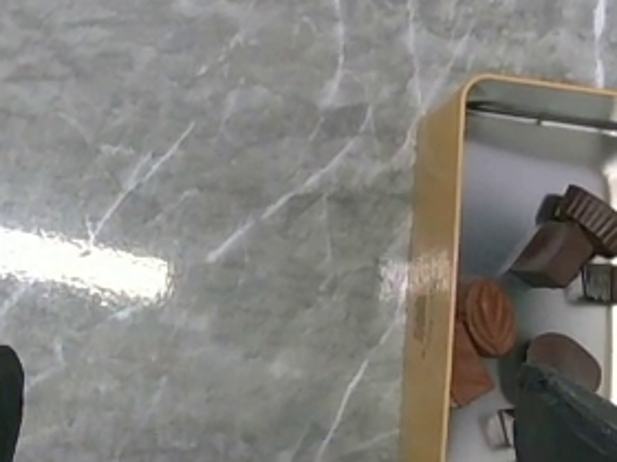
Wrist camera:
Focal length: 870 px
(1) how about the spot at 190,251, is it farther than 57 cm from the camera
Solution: no
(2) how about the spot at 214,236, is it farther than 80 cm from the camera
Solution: no
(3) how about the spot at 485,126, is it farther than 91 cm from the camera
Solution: no
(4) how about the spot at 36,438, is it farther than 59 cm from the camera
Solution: no
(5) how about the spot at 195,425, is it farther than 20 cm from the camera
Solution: yes
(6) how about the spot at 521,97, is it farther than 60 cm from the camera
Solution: no
